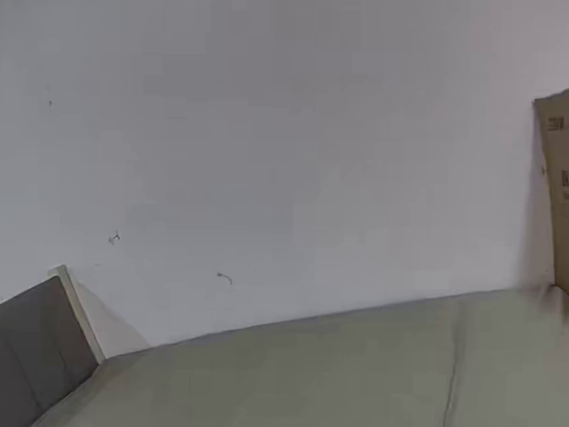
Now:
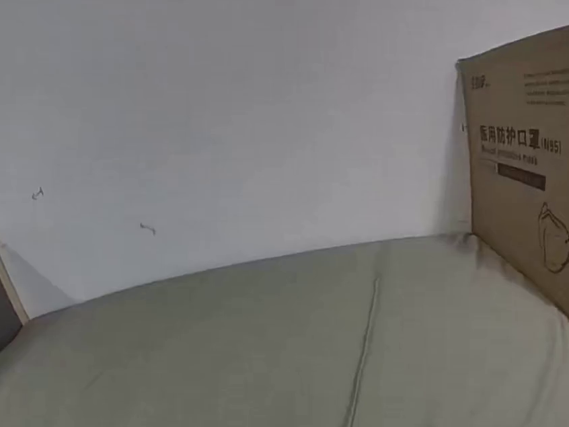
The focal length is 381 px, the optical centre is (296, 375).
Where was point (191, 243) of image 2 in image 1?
[269, 293]
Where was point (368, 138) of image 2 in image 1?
[447, 186]
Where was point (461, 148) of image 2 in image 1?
[542, 194]
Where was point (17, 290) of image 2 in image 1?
[93, 330]
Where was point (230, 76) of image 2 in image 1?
[304, 122]
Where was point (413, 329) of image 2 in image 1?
[498, 403]
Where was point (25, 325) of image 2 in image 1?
[101, 364]
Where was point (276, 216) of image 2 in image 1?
[355, 267]
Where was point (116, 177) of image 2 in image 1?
[192, 225]
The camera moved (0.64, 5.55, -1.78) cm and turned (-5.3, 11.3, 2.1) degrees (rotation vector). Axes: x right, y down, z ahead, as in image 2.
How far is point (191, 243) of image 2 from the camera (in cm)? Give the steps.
Match in image 1: (269, 293)
Lens distortion: too large to triangulate
Depth ≈ 103.7 cm
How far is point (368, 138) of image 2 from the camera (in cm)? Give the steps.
Match in image 1: (447, 186)
Lens distortion: too large to triangulate
Depth ≈ 86.5 cm
